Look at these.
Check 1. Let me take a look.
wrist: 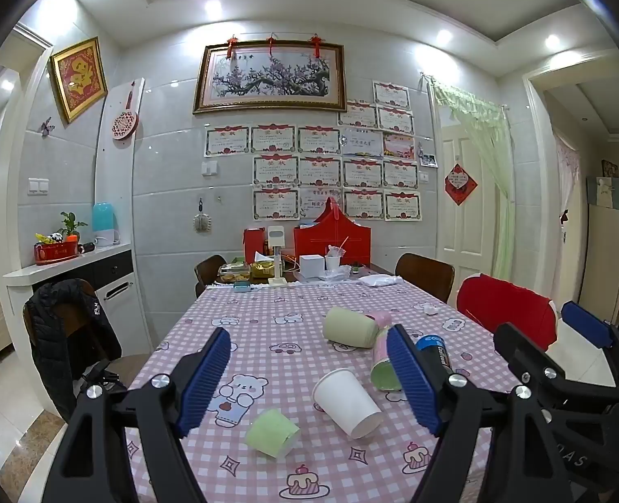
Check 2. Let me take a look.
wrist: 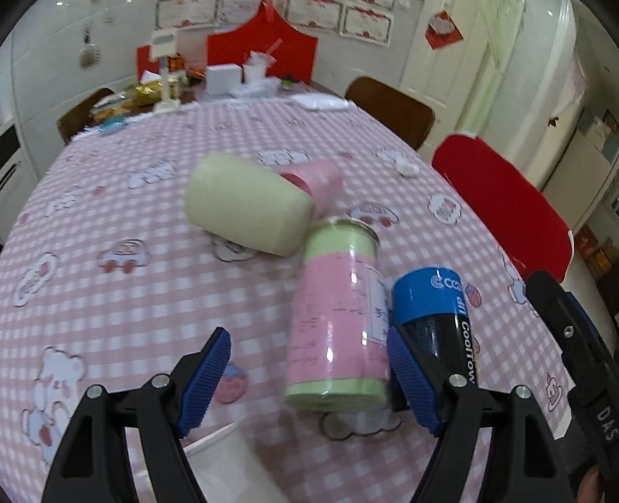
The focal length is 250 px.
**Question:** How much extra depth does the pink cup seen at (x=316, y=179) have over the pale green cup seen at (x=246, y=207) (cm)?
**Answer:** 4.8

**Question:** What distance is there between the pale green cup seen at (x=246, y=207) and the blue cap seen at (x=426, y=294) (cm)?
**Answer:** 15.5

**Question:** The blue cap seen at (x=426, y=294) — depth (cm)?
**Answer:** 16.8

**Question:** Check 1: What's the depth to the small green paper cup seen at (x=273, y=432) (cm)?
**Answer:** 22.5

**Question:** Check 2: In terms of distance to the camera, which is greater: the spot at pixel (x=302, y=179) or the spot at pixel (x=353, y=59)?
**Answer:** spot at pixel (x=353, y=59)

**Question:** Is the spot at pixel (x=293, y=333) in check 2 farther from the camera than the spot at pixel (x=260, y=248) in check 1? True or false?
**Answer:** false

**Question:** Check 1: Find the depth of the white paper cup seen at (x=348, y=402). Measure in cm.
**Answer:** 27.5

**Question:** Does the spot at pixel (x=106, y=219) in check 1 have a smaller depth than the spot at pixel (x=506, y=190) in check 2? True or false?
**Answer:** false

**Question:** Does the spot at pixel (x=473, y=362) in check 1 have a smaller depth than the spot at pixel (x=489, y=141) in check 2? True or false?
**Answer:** true

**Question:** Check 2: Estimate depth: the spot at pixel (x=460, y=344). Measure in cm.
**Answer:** 13.7

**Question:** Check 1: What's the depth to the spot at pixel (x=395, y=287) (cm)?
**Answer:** 94.7

